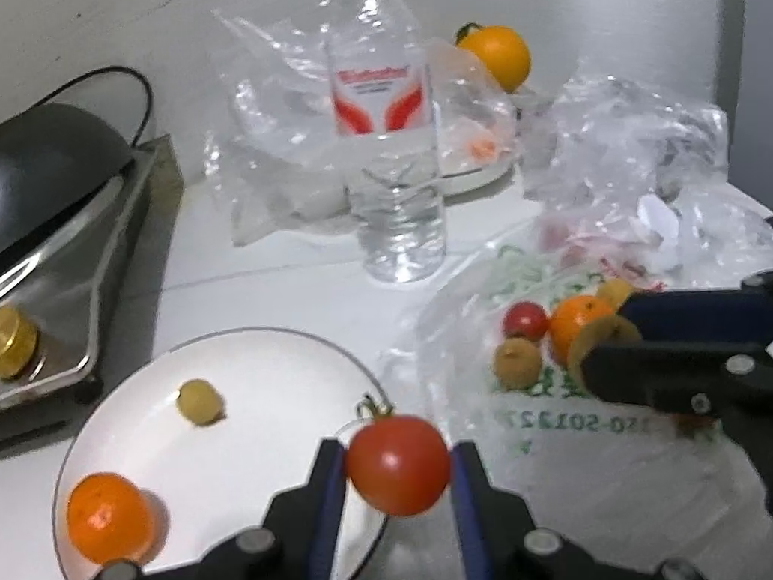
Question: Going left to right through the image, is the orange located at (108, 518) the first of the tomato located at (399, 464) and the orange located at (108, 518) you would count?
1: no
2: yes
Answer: 2

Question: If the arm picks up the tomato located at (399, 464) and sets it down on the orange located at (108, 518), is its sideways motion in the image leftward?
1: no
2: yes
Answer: 2

